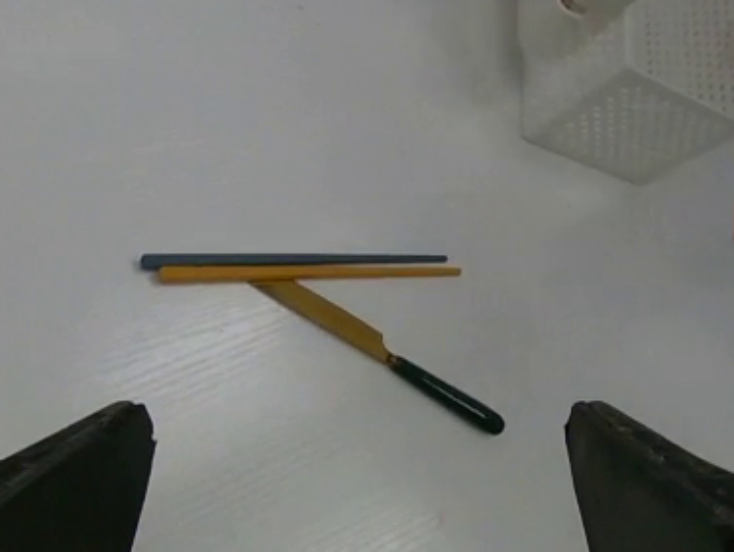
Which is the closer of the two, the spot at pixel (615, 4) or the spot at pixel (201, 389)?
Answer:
The spot at pixel (201, 389)
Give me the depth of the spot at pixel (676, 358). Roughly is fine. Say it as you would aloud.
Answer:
Five hundred sixty-one millimetres
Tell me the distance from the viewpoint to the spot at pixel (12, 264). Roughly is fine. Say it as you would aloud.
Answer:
Three hundred sixty-one millimetres
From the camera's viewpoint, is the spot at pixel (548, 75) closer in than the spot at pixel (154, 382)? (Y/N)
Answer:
N
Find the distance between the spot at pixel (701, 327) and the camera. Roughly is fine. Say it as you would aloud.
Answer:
Five hundred eighty-six millimetres
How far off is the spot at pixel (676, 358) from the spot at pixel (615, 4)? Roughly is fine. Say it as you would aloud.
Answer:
Two hundred fifty-six millimetres
